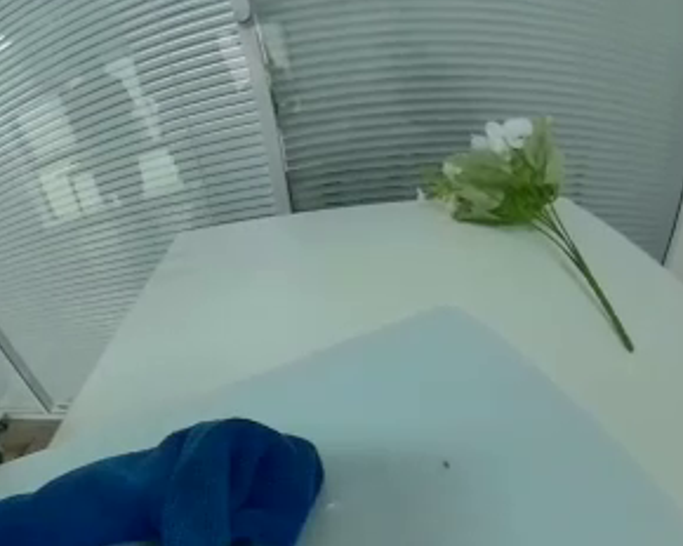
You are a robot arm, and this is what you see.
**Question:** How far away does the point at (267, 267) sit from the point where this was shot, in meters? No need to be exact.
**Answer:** around 0.39m

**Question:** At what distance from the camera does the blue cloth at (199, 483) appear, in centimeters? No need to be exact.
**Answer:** around 8cm

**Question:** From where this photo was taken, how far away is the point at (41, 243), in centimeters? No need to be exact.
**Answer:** around 75cm

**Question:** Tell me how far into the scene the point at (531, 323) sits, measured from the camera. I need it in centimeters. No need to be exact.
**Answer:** around 29cm

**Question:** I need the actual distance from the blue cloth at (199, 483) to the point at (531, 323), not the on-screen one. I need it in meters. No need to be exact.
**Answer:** around 0.28m

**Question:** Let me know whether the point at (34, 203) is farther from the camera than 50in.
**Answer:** no

